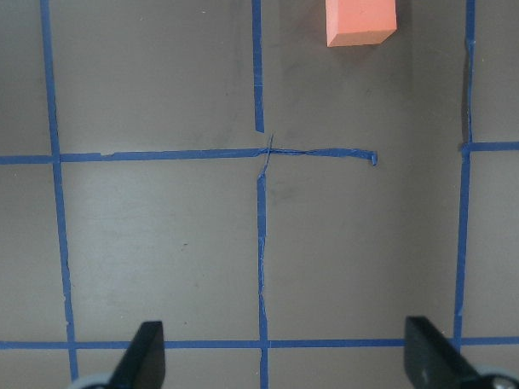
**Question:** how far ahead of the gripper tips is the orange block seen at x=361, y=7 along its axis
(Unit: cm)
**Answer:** Approximately 24 cm.

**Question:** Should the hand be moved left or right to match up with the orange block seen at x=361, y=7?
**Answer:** Right.

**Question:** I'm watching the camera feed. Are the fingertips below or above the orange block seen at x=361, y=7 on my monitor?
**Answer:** Below.

